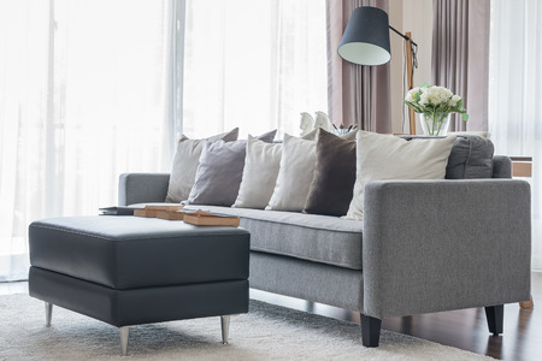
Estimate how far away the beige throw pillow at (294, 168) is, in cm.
393.6
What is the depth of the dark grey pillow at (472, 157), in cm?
337.3
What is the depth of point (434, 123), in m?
4.629
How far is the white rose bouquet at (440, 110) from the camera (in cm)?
455.9
